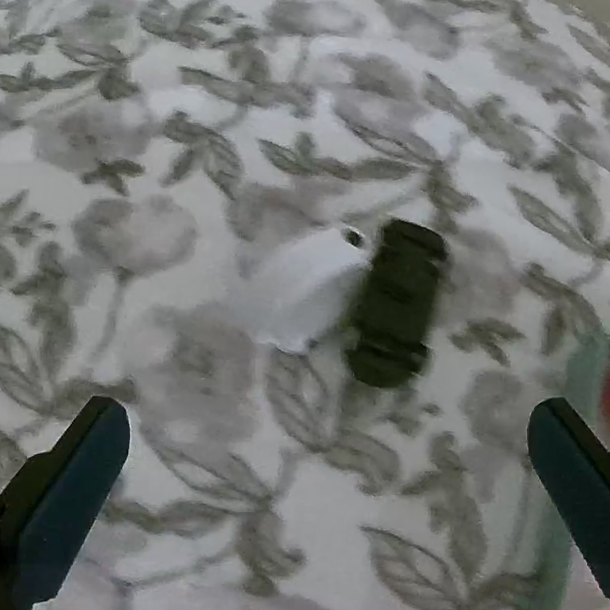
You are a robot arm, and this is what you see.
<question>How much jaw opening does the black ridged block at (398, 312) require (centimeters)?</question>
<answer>3.4 centimeters</answer>
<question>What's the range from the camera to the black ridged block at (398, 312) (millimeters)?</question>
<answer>205 millimeters</answer>
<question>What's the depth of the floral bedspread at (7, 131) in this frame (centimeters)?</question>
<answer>24.7 centimeters</answer>
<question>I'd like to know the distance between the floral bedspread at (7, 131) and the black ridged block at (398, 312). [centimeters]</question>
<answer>25.1 centimeters</answer>
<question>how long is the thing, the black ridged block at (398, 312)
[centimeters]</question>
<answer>7.4 centimeters</answer>
